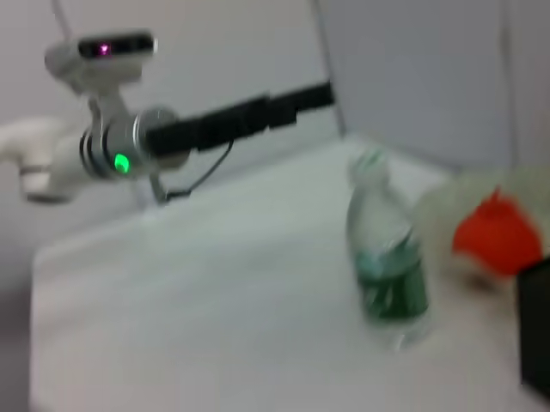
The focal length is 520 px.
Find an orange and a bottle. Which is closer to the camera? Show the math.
Orange: pixel (497, 236), depth ≈ 49.0 cm
Bottle: pixel (387, 257), depth ≈ 42.6 cm
Comparison: 42.6 < 49.0
Answer: bottle
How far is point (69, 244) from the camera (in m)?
0.824
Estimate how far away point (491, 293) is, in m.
0.498
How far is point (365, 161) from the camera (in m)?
0.405
